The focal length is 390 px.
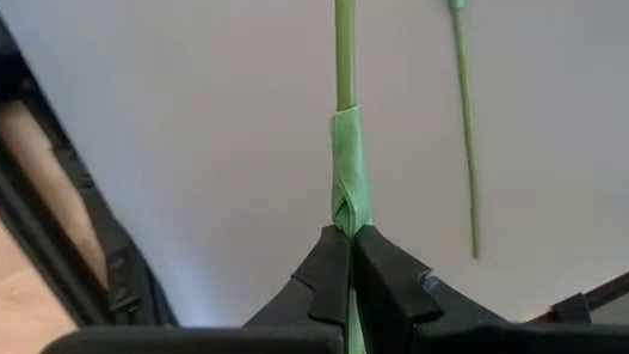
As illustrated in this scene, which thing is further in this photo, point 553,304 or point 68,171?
point 553,304

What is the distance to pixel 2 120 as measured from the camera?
0.238 meters

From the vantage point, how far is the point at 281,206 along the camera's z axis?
284 millimetres

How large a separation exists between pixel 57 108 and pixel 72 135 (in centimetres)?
1.9

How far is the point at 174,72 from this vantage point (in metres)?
0.255

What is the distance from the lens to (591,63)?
291mm

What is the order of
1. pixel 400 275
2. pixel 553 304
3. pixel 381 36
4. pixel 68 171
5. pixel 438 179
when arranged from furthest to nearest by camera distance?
pixel 553 304 → pixel 438 179 → pixel 381 36 → pixel 68 171 → pixel 400 275

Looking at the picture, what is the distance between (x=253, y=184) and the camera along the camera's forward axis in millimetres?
278

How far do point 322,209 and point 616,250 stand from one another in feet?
0.845

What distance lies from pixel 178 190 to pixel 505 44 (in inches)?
10.11

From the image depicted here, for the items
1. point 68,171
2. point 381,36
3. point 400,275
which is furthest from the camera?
point 381,36

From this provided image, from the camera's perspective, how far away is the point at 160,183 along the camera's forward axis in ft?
0.874

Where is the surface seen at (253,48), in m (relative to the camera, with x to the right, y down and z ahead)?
(-0.041, -0.086, 0.259)

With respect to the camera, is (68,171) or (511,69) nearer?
(68,171)

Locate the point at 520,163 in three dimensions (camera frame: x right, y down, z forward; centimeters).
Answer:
(16.1, -1.1, 30.3)

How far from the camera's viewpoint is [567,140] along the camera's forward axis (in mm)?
303

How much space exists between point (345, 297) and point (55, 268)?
0.263 m

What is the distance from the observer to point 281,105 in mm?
270

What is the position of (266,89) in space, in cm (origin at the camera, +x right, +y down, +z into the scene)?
(-3.3, -6.0, 26.6)

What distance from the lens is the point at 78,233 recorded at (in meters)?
0.257

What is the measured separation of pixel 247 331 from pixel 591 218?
0.370m

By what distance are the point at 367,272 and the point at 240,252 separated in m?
0.220

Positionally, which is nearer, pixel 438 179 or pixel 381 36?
pixel 381 36
